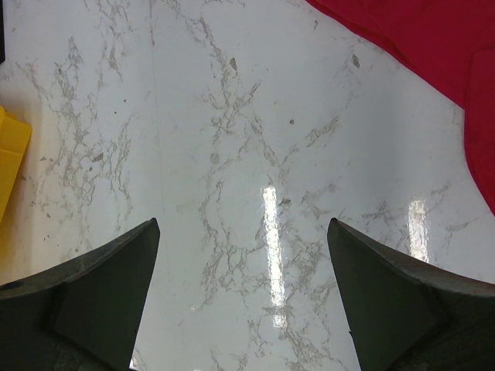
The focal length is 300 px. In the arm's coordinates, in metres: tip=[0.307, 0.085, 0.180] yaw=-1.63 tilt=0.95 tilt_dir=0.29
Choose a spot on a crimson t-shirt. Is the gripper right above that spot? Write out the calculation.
Crimson t-shirt: at (418, 39)
Where the gripper would land: (317, 206)
Gap right in the image ≈ 0.089 m
Gap up in the image ≈ 0.142 m
Image right, in the arm's axes = (cos(yaw), sin(yaw)) = (cos(-1.63), sin(-1.63)) = (-0.059, -0.998)
Image up, in the arm's axes = (-sin(yaw), cos(yaw)) = (0.998, -0.059)
Move = gap right · image right + gap up · image up = 0.089 · (-0.059, -0.998) + 0.142 · (0.998, -0.059) = (0.136, -0.097) m
Goal = tip + move = (0.307, 0.085) + (0.136, -0.097) = (0.443, -0.012) m
Length of the move = √(0.136² + (-0.097)²) = 0.167 m
Lined up (within 0.02 m)? 0.167 ≥ 0.02, so no
